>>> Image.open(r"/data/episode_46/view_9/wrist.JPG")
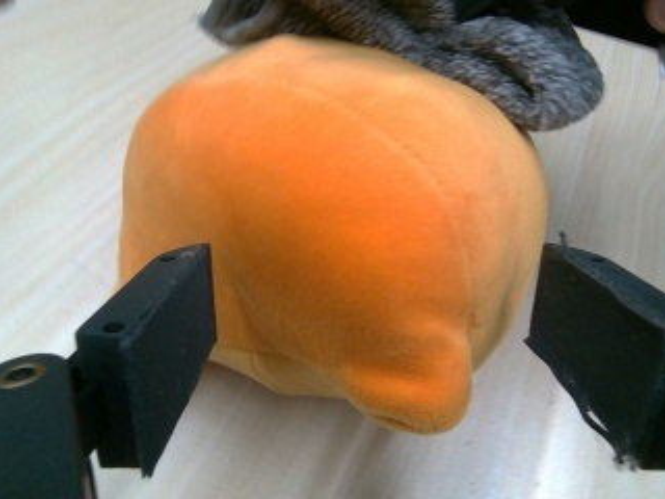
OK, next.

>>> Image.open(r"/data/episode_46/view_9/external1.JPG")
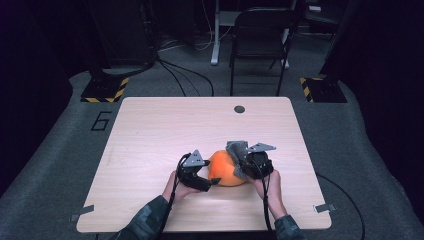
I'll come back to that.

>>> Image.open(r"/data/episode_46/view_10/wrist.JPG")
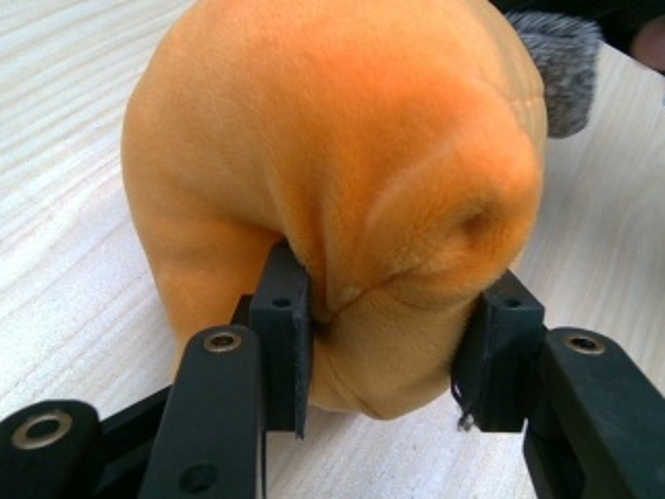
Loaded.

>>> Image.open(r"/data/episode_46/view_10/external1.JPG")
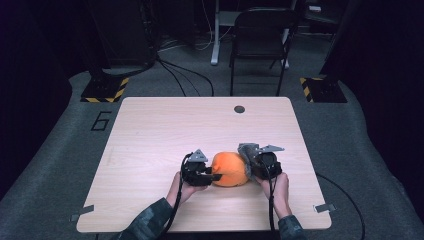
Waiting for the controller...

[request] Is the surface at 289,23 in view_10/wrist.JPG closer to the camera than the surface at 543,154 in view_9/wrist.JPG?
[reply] Yes
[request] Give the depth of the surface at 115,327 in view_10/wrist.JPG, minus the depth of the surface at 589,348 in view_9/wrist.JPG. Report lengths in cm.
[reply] 6.8
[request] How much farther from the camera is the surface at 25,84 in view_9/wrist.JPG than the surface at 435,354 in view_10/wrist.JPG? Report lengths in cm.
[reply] 17.0
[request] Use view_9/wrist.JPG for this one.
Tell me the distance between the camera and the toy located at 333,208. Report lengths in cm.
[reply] 7.8
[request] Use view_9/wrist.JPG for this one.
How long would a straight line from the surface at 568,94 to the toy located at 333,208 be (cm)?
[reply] 8.7
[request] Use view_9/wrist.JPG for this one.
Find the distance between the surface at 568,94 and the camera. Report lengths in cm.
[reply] 12.3
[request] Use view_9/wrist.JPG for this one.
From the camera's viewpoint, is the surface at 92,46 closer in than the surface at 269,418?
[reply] No
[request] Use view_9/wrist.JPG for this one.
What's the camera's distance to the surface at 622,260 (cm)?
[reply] 21.1
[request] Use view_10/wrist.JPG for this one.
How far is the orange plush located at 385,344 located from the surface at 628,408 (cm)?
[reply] 4.1
